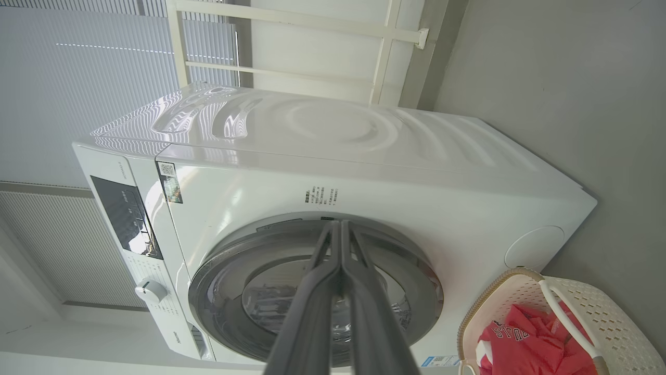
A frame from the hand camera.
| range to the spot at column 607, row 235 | 414 mm |
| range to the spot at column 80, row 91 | 1267 mm |
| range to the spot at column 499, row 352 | 430 mm |
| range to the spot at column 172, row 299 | 513 mm |
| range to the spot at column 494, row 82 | 744 mm |
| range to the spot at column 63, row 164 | 1405 mm |
